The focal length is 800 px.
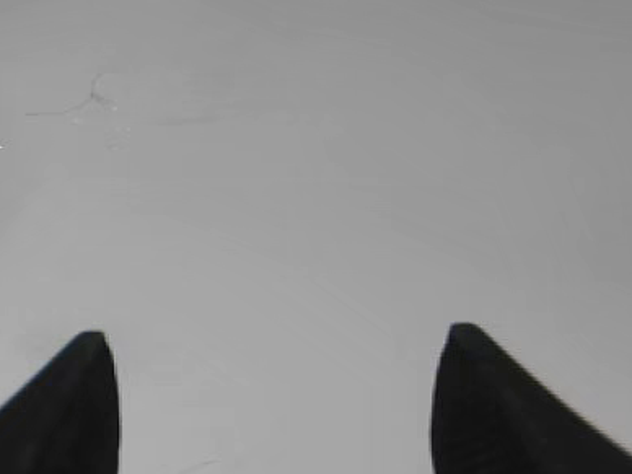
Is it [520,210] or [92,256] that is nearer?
[92,256]

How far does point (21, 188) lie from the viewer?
399 millimetres

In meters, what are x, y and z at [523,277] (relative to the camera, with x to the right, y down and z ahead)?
(0.100, 0.020, 0.391)

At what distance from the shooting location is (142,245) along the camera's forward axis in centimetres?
38.4

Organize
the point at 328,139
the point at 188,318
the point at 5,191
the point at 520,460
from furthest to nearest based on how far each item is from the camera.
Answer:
the point at 328,139
the point at 5,191
the point at 188,318
the point at 520,460

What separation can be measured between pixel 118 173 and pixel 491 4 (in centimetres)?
27.1

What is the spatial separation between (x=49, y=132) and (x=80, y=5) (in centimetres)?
10.9

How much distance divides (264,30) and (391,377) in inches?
9.51

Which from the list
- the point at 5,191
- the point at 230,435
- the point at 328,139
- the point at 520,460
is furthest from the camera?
the point at 328,139

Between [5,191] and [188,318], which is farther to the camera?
[5,191]

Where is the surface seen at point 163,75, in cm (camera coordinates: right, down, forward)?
(-8.8, -9.3, 45.7)

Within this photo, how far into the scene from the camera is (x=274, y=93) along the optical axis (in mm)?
456

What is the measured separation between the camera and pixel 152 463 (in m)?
0.321

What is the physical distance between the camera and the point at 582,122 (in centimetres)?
46.0

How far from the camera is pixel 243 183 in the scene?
0.413 m

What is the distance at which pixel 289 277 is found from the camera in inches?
14.94

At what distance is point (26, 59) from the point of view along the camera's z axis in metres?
0.456

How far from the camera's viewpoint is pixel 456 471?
0.363ft

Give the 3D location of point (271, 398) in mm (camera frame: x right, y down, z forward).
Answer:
(-19, 69, 342)

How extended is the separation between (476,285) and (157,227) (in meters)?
0.158

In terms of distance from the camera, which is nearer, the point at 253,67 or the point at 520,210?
the point at 520,210

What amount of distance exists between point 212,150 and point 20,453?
1.147 feet

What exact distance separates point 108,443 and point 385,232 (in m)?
0.298
